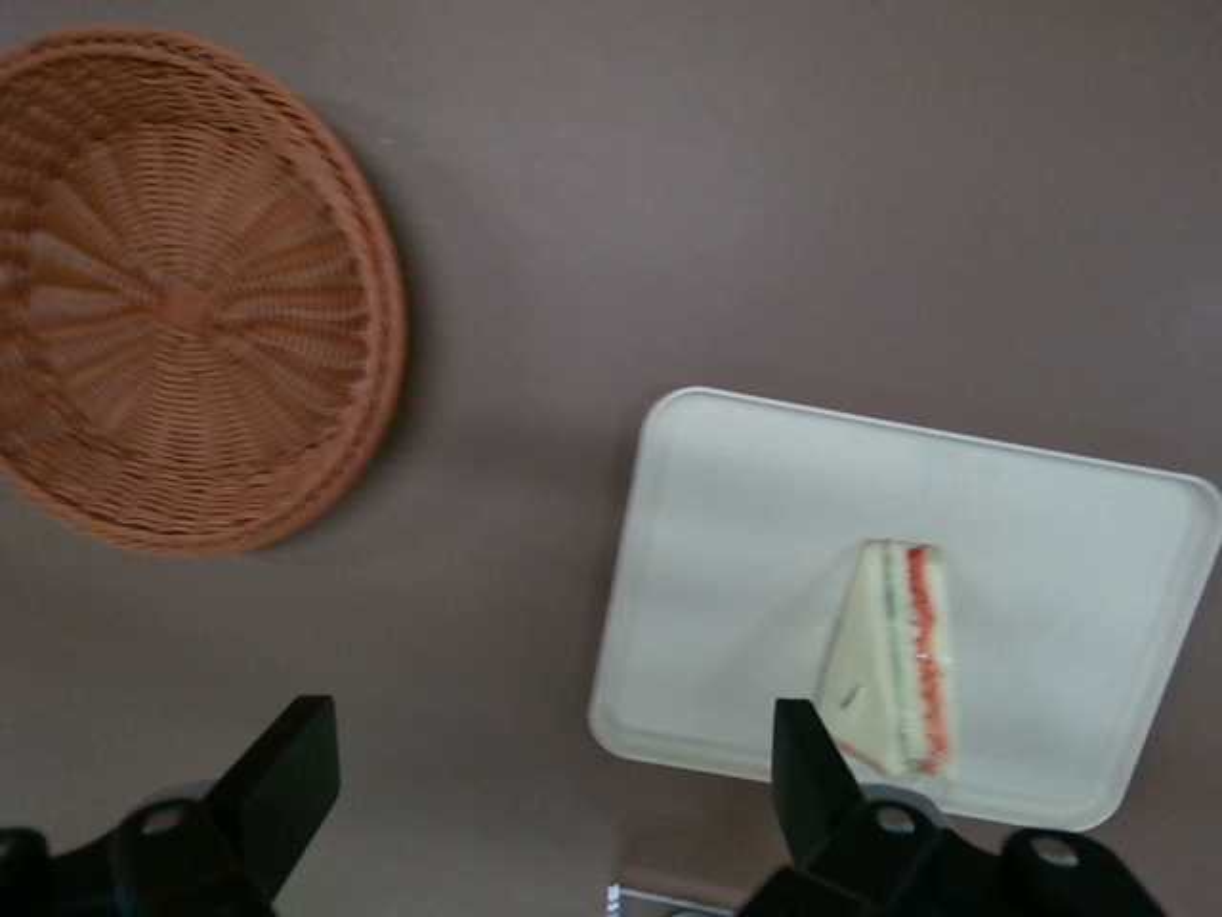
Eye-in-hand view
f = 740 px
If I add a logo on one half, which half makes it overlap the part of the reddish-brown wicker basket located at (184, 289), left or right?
left
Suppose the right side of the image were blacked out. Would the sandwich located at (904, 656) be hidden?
yes
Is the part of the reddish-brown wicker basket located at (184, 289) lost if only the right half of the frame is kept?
yes
